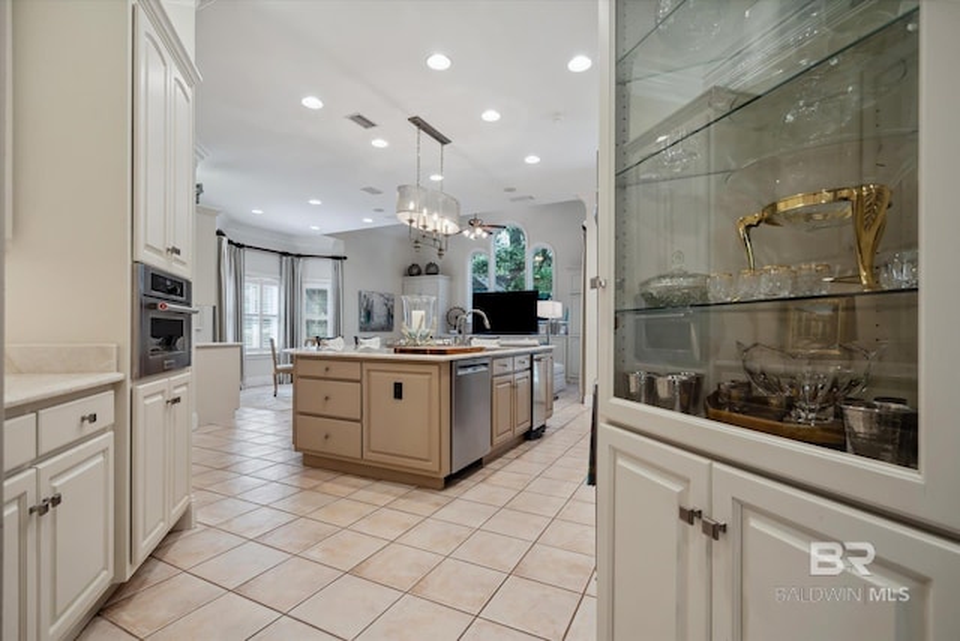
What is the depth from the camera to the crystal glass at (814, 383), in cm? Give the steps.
Edges: (738, 351), (876, 354)
Actual span parallel to the image plane ~ 30.5 cm
Span in pixels = sqrt((876 - 738)**2 + (354 - 351)**2) = 138 px
Focal length ~ 460 px
Distance from the camera = focal length * actual span / span in pixels = 460 * 30.5 / 138 = 101.7 cm
